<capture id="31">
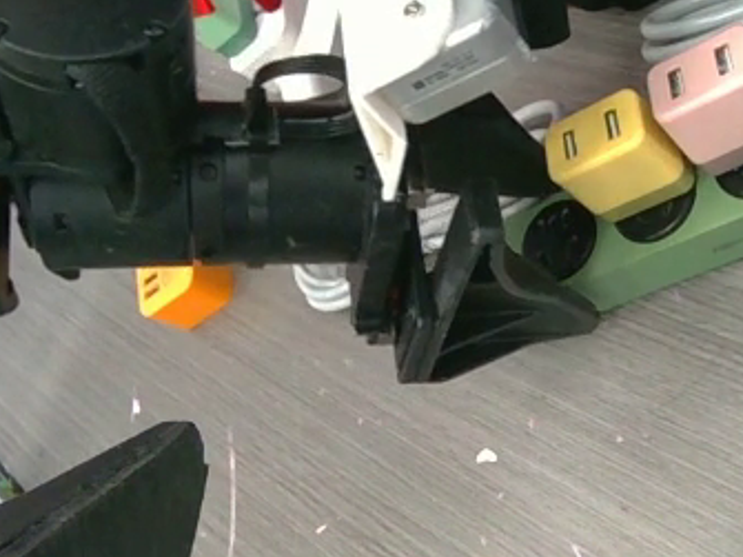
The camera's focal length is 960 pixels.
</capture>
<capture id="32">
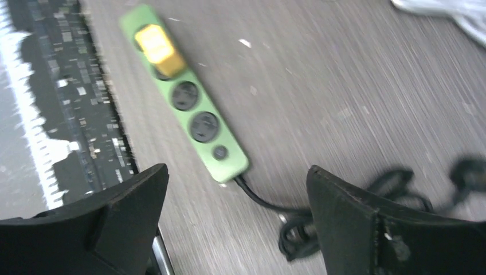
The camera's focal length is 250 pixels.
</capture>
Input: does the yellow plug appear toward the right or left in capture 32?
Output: left
